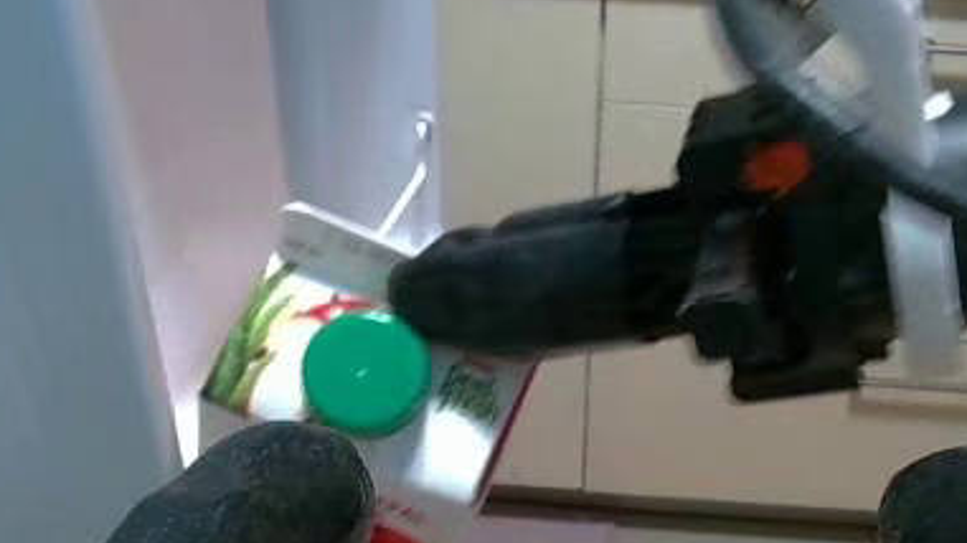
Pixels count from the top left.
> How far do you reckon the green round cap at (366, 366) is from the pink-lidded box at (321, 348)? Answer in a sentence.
I'd say 10 mm.
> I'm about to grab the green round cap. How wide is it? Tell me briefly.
About 26 mm.
